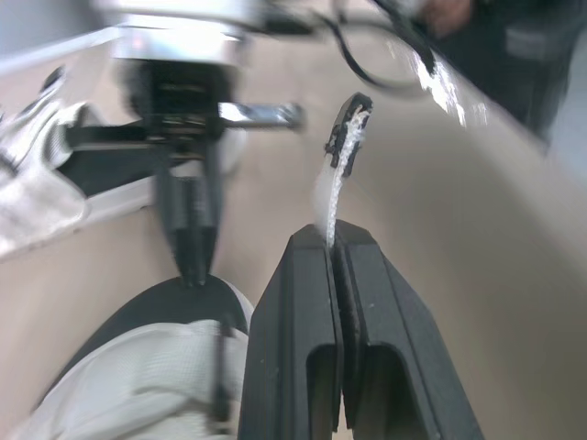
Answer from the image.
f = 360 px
Q: At what distance from the camera does the surface at 363,401 appear in millimetres? Digits only.
A: 62
Q: Give me the depth of the strap near 337,166. In millimetres, please. Digits only.
A: 84
Q: Estimate depth: the surface at 163,48. In millimetres, please. Digits only.
A: 127
Q: Checking: how far is the surface at 215,222 from my camera right now in millimetres? Digits only.
A: 168
